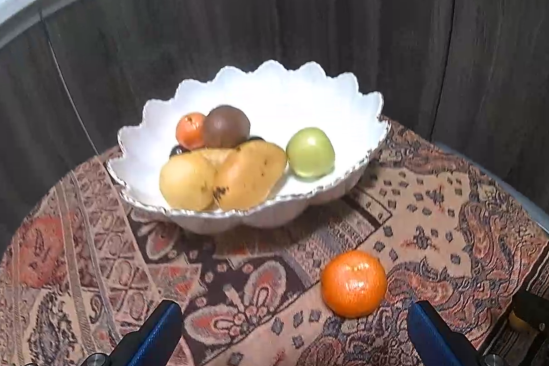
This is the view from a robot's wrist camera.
Sweeping the brown kiwi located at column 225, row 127 away from the orange located at column 355, row 279 means moving it which way in the image, right or left?

left

Cutting a strip off one side of this photo to lose the brown kiwi but keep the orange located at column 355, row 279, which side should I cut, right or left?

left

If a robot cleared objects in order of distance from the camera, nearest first, would the brown kiwi be cleared before the orange located at column 355, row 279?

no

Turn the image upside down: which of the brown kiwi or the orange located at column 355, row 279 would now appear lower?

the brown kiwi

Suppose the photo is turned upside down. Does the orange located at column 355, row 279 end up nearer the bottom than the brown kiwi?

no

Switching sharp focus from the brown kiwi to the orange located at column 355, row 279, should the focus distance move nearer or farther?

nearer

